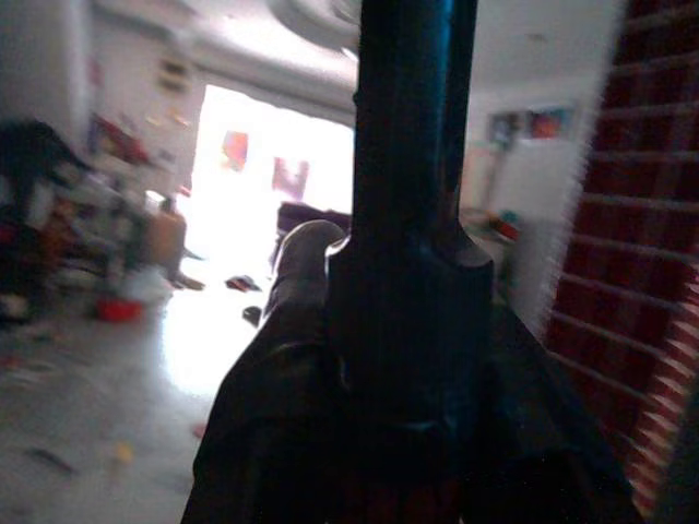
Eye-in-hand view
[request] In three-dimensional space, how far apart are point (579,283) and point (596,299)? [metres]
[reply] 0.032
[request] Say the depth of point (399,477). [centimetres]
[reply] 6.2
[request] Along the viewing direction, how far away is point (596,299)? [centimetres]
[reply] 54.5
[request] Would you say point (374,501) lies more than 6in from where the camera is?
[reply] No
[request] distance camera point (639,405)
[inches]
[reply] 19.1
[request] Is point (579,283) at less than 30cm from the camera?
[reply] No
